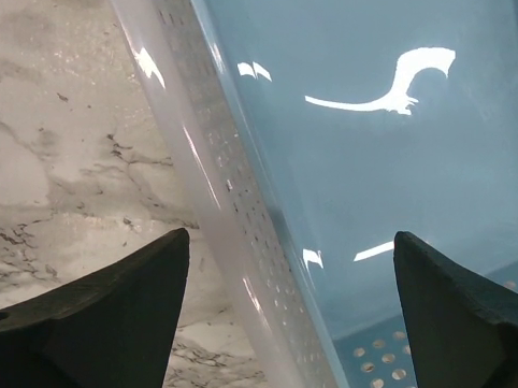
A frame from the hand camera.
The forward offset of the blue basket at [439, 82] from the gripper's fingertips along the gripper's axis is 15.8 centimeters.
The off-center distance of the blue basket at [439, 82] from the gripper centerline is 9.5 centimeters right.
